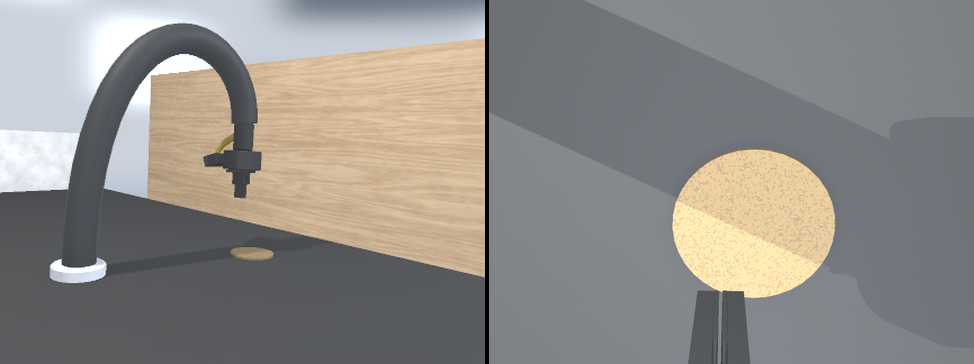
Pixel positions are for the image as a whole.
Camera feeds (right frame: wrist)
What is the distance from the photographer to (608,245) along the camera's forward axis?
0.207 m

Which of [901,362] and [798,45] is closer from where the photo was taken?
[798,45]

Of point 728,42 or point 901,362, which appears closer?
point 728,42

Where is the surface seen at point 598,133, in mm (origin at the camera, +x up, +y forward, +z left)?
(26, 186, 73)

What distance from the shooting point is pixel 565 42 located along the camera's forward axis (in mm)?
172

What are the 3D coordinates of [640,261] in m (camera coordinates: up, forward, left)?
(-0.049, 0.210, 0.056)

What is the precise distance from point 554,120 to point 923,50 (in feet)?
0.636

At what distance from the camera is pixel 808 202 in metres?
0.191

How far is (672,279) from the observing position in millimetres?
213

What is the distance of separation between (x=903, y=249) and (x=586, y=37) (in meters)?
0.210

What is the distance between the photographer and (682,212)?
19.5 cm

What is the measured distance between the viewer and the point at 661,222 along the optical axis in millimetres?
201

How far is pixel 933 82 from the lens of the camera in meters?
0.173

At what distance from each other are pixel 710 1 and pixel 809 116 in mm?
75

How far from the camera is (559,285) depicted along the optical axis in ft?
0.711

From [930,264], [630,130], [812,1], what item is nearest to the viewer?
[812,1]

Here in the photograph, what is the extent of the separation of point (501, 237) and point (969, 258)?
28.1 cm
